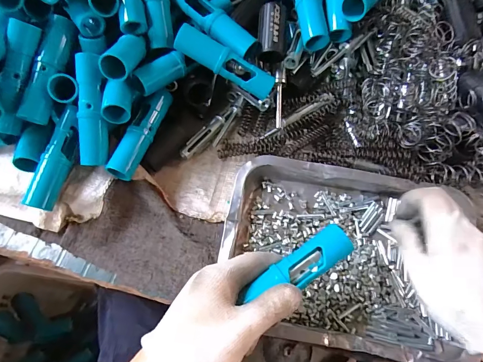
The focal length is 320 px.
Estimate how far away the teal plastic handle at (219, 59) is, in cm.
36.1
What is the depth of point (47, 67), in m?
0.339
